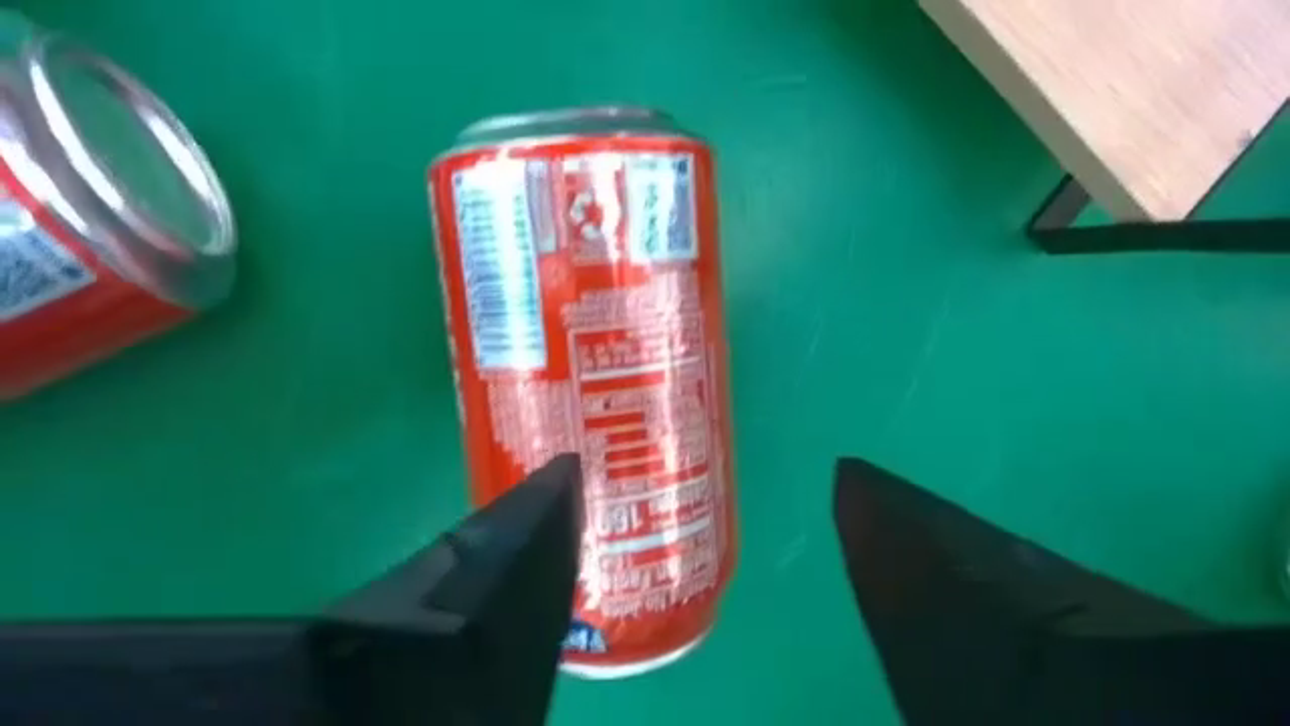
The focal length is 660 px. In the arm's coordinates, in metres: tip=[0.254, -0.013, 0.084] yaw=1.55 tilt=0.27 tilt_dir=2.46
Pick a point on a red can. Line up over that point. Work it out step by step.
Red can: pixel (585, 384)
Where the gripper would land: (689, 457)
Offset right in the image ~ -0.019 m
Offset up in the image ~ 0.016 m
Image right, in the arm's axes = (cos(yaw), sin(yaw)) = (cos(1.55), sin(1.55)) = (0.021, 1.000)
Image up, in the arm's axes = (-sin(yaw), cos(yaw)) = (-1.000, 0.021)
Move = offset right * image right + offset up * image up = -0.019 * (0.021, 1.000) + 0.016 * (-1.000, 0.021) = (-0.016, -0.019) m
New position = tip + move = (0.254, -0.013) + (-0.016, -0.019) = (0.238, -0.032) m
Distance to move = sqrt((-0.016)**2 + (-0.019)**2) = 0.025 m
Lined up before the move (within 0.02 m)? 0.025 >= 0.02, so no
